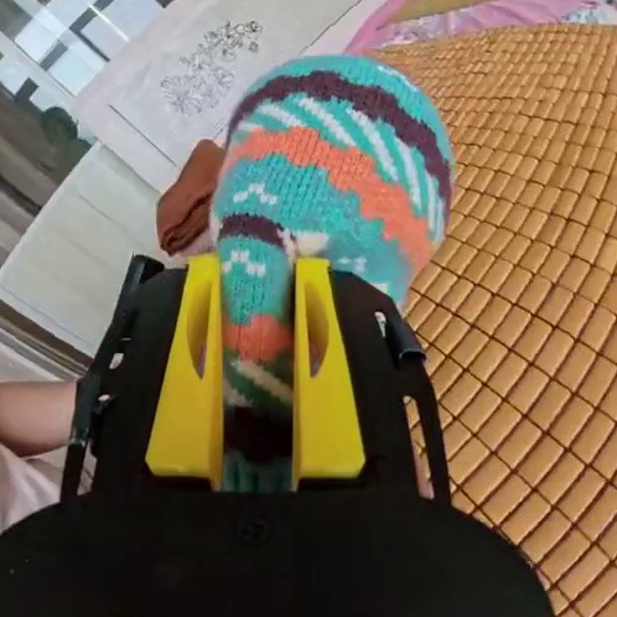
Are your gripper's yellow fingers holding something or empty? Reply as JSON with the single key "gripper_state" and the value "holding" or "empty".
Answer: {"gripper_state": "holding"}
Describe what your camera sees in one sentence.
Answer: A gripper with yellow fingers is holding a colourful knitted item over a surface with a tan, tiled mat, with a brown item, a pale panel with a floral line drawing and part of a person's arm nearby.
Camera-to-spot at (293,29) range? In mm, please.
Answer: 957 millimeters
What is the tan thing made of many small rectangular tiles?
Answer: It is a tiled mat, like a bamboo sleeping mat.
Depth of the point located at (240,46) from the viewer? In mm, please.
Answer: 926 millimeters
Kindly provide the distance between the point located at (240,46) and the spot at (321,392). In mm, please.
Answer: 1241 millimeters
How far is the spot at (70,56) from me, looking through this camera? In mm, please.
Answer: 817 millimeters
